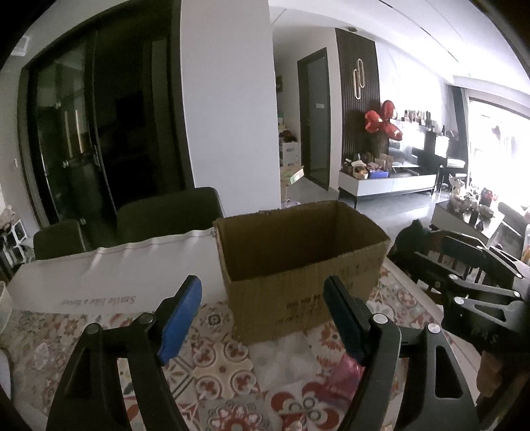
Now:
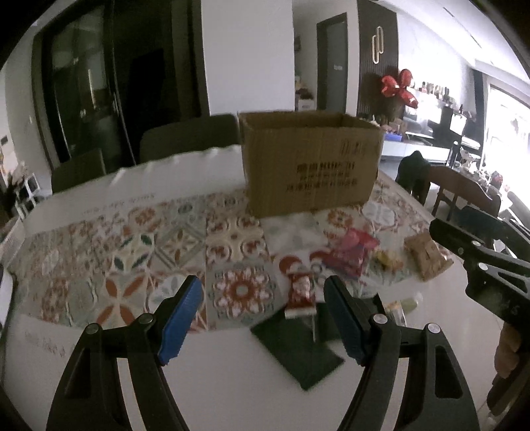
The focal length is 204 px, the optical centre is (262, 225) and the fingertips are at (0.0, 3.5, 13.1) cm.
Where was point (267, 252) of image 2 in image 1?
[258, 388]
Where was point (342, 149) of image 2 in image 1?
[340, 276]
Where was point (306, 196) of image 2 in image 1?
[297, 322]
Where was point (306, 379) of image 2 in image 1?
out of view
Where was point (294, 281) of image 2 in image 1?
[286, 426]
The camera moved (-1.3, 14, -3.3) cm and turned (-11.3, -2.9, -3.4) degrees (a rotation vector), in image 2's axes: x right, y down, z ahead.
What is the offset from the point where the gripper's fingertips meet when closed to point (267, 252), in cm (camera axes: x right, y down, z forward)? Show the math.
In image 1: (258, 388)
Lens distortion: too large to triangulate
Estimated depth ≈ 29.0 cm
Right of the camera = (x - centre x) · depth / focal length = (267 - 262) · 29.0 / 204 = 0.7 cm
Down from the camera = (y - centre y) · depth / focal length = (252 - 225) · 29.0 / 204 = 3.8 cm
Offset = (right, down, depth) - fingertips = (0.7, 3.8, 29.0) - (0.0, 3.5, 13.1) = (0.7, 0.3, 15.9) cm
Is that point where the fingertips would close? no
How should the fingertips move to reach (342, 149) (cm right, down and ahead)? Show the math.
In image 1: (340, 276)
Lens distortion: too large to triangulate
Estimated depth ≈ 28.0 cm
Right of the camera ≈ 12.1 cm
Down from the camera ≈ -11.7 cm
Offset = (right, down, depth) - fingertips = (12.1, -11.7, 28.0) - (0.0, 3.5, 13.1) = (12.1, -15.2, 14.9) cm
Is that point where the fingertips would close? no
